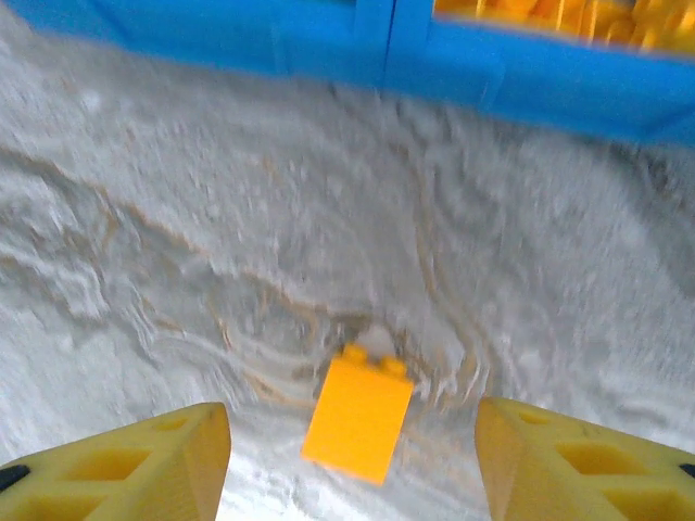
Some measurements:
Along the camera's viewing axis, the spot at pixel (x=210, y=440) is 8.3 centimetres out.
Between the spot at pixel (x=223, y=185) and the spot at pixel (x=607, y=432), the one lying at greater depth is the spot at pixel (x=223, y=185).
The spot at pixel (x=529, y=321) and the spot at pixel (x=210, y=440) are 15.1 centimetres apart.
